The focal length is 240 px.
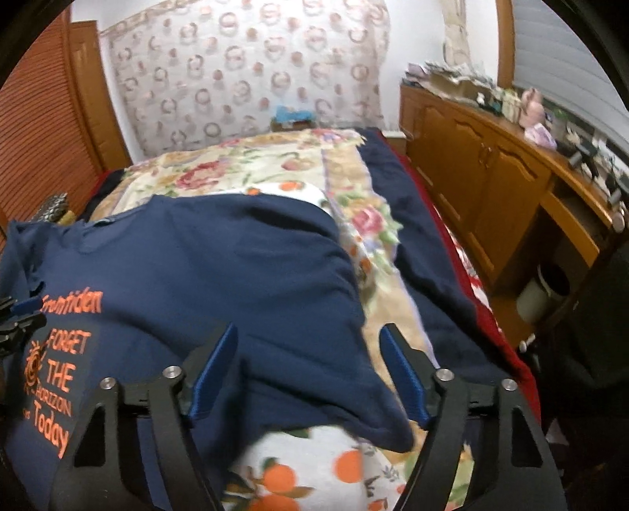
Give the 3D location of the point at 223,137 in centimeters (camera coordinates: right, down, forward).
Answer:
(-70.7, -104.4, 177.2)

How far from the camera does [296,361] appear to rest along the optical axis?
0.441 ft

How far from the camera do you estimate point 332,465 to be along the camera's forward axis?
0.099 meters

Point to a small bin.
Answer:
(547, 295)

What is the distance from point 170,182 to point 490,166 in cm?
150.9

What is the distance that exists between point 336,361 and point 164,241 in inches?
8.28

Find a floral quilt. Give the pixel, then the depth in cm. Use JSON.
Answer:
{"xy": [256, 169], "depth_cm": 94.2}

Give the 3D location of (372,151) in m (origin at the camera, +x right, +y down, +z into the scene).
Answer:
(0.285, -0.481, 0.966)

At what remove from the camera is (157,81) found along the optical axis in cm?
128.2

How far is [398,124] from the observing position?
1745 mm

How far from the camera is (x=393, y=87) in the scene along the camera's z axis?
151.2 cm

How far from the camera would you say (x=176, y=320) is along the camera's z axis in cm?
15.5

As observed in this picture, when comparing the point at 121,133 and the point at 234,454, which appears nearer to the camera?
the point at 234,454

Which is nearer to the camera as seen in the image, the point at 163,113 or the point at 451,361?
the point at 451,361

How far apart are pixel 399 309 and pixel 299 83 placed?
1819 mm

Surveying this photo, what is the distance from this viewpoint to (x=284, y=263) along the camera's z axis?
189 mm

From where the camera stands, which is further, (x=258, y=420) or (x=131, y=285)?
(x=131, y=285)

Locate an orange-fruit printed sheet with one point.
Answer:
[299,472]

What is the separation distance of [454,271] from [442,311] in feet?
0.418

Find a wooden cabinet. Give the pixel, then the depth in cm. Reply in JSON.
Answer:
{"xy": [491, 177], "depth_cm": 82.6}

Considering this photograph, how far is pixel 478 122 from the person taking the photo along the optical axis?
2.638 feet
